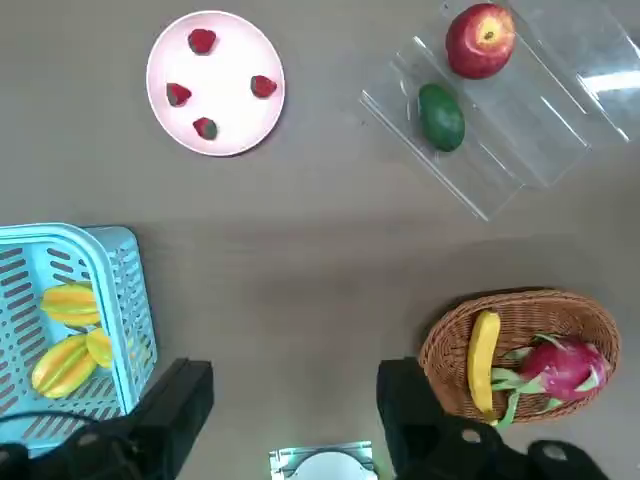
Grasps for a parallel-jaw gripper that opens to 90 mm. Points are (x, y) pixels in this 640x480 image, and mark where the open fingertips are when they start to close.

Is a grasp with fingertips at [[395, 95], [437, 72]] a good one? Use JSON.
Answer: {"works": false, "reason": "slips"}

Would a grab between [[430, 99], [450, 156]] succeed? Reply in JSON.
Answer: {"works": false, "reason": "finger_hits_object"}

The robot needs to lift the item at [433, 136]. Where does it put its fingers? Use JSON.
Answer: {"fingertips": [[422, 145], [457, 98]]}

